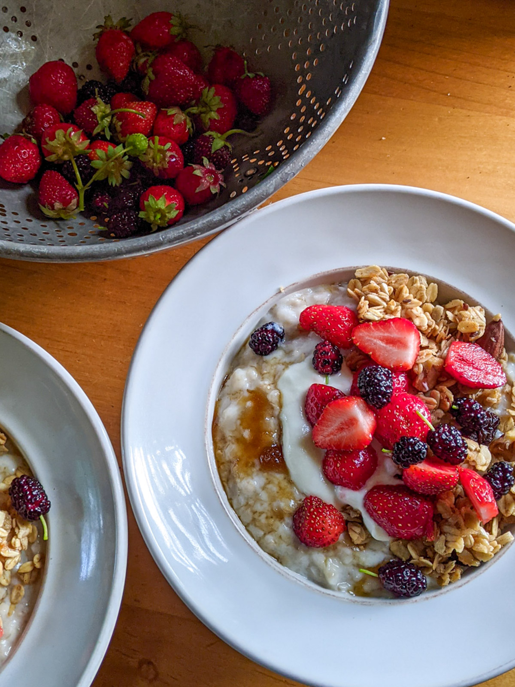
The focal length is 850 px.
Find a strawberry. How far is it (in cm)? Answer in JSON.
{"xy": [400, 512], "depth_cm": 40.2}
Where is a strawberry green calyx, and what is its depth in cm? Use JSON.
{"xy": [65, 146], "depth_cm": 41.4}
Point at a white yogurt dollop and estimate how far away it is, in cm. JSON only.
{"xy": [312, 455], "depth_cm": 42.0}
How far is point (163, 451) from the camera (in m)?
0.414
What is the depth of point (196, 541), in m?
0.412
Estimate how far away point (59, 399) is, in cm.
41.5
